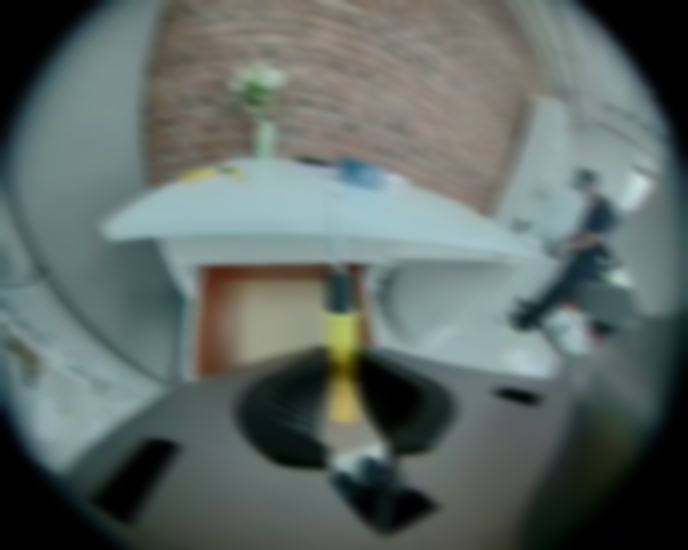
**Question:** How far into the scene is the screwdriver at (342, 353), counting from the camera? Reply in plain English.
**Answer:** I'd say 10.0 cm.

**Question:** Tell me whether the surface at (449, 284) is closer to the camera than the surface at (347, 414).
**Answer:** no

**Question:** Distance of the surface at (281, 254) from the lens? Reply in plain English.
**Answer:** Maybe 19.7 cm.

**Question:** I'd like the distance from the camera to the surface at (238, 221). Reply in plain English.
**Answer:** Close to 10.2 cm.

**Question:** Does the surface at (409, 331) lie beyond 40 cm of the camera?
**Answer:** yes

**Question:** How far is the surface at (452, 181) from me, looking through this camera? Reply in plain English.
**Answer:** 81.7 cm or so.

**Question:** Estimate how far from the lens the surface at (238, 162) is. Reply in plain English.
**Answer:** Looks like 32.6 cm.

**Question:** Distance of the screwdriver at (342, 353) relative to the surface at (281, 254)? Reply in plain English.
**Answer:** Approximately 14.6 cm.

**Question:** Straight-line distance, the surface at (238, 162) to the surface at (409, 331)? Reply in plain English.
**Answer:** They're about 106.0 cm apart.

